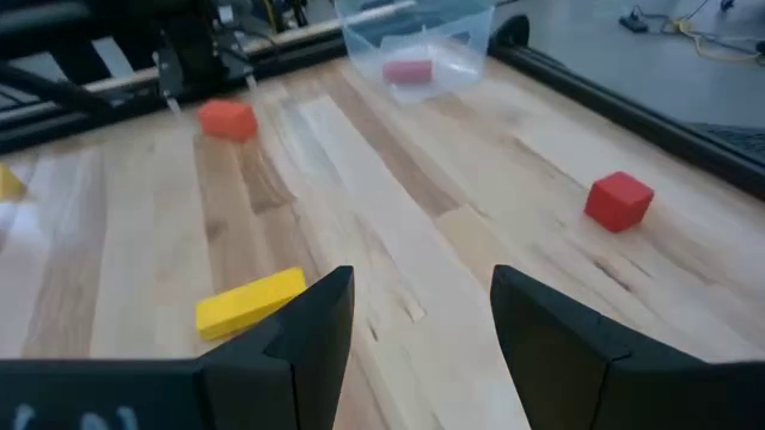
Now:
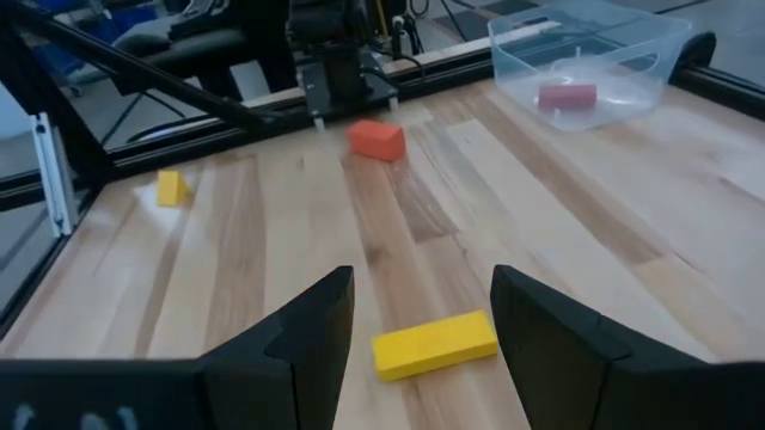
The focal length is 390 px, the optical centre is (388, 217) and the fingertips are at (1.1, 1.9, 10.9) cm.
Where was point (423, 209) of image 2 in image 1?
[266, 183]
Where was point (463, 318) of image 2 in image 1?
[281, 274]
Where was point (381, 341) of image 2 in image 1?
[204, 303]
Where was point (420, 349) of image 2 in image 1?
[237, 306]
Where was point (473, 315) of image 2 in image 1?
[290, 271]
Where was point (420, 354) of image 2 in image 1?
[236, 310]
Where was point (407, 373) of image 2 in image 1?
[227, 328]
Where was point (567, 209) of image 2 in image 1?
[392, 174]
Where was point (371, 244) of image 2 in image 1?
[212, 219]
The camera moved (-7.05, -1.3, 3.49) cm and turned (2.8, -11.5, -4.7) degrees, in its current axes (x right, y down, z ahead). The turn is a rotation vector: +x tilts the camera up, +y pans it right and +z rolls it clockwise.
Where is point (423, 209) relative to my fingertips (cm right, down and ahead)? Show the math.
Same point in image 1: (266, 183)
Lens distortion: small
Without the rotation = (266, 183) rotated by (-2.8, 11.5, 4.7) degrees = (350, 197)
Parallax in x = 350 - 423 = -73 px
Pixels from centre = 350 - 388 = -38 px
Depth = (focal length * move right - pixels from centre * move ahead) / parallax = (390 * (-7.05) - (-38) * 3.49) / (-73) = (-2749.5 - (-132.62)) / (-73) = -2616.88 / (-73) = 35.8 cm
Right of the camera = (x - centre x) * depth / focal length = (423 - 388) * 35.8 / 390 = 3.2 cm
Down from the camera = (y - centre y) * depth / focal length = (209 - 217) * 35.8 / 390 = -0.7 cm
Offset = (right, down, depth) - fingertips = (3.2, -0.7, 35.8) - (1.1, 1.9, 10.9) = (2.1, -2.6, 24.9) cm
Between the fingers? no
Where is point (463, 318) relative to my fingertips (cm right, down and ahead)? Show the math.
Same point in image 1: (281, 274)
Lens distortion: small
Without the rotation = (281, 274) rotated by (-2.8, 11.5, 4.7) degrees = (356, 286)
Parallax in x = 356 - 463 = -107 px
Pixels from centre = 356 - 388 = -32 px
Depth = (focal length * move right - pixels from centre * move ahead) / parallax = (390 * (-7.05) - (-32) * 3.49) / (-107) = (-2749.5 - (-111.68)) / (-107) = -2637.82 / (-107) = 24.7 cm
Right of the camera = (x - centre x) * depth / focal length = (463 - 388) * 24.7 / 390 = 4.8 cm
Down from the camera = (y - centre y) * depth / focal length = (318 - 217) * 24.7 / 390 = 6.4 cm
Offset = (right, down, depth) - fingertips = (4.8, 6.4, 24.7) - (1.1, 1.9, 10.9) = (3.7, 4.5, 13.8) cm
Between the fingers? no
